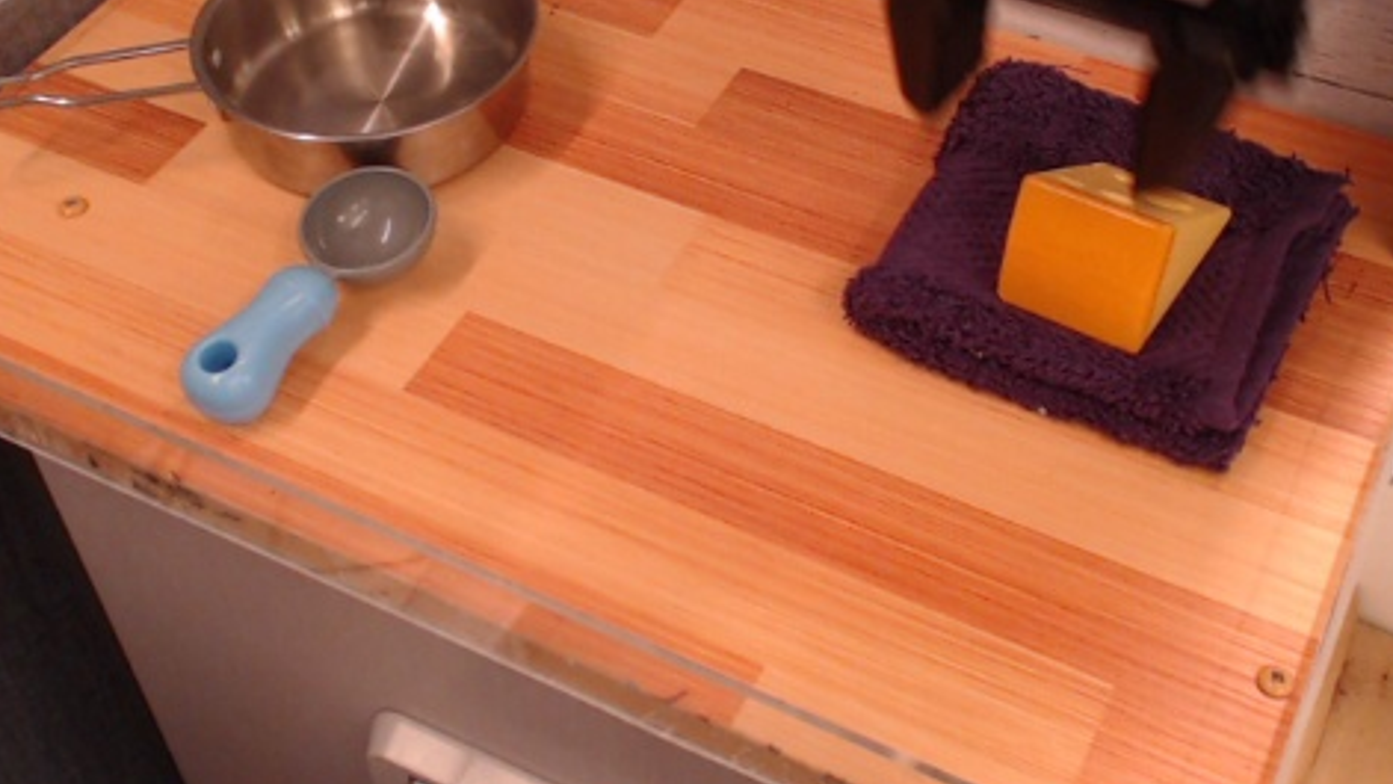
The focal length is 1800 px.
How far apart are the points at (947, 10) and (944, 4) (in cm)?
0.4
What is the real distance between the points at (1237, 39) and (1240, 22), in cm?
0.4
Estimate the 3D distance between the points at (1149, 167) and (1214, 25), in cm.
4.1
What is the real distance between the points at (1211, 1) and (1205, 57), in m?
0.01
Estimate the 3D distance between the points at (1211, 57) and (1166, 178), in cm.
3.8
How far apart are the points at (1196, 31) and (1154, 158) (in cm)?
3.7
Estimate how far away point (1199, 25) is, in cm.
37.8
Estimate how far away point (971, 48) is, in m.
0.44
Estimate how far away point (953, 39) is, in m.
0.43
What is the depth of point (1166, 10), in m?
0.39
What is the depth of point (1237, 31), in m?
0.38
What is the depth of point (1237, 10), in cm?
37.6
